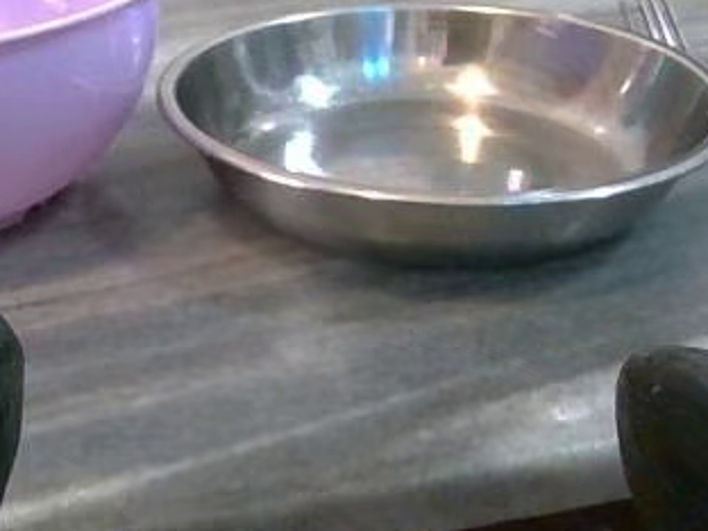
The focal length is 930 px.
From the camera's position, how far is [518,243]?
0.223 m

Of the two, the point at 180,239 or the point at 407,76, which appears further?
the point at 407,76

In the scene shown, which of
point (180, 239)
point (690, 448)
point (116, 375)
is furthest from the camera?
point (180, 239)

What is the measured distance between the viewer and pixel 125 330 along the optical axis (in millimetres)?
210

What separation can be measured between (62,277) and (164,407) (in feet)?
0.196

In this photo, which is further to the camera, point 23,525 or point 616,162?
point 616,162

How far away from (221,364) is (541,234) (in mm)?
80

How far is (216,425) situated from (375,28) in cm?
18.0

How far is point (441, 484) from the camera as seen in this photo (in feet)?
0.578

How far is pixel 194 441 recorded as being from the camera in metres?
0.179

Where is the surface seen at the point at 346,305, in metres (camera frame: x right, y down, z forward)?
(-0.003, 0.010, 0.221)

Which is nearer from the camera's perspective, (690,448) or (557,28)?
(690,448)

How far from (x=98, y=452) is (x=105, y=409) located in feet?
0.043

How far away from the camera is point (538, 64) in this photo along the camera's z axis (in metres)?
0.312

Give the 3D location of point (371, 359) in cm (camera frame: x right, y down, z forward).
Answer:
(0.3, 2.1, 20.3)

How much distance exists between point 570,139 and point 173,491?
0.179m

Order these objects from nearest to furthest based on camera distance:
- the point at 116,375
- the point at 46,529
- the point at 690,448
1. the point at 690,448
2. the point at 46,529
3. the point at 116,375

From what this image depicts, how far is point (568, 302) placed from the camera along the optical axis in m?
0.225

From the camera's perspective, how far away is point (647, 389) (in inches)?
3.87

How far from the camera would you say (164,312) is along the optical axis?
21.6cm

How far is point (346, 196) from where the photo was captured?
8.30 inches

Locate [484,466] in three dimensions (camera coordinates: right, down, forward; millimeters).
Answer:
(25, 39, 179)

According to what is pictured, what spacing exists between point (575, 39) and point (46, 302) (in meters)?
0.191
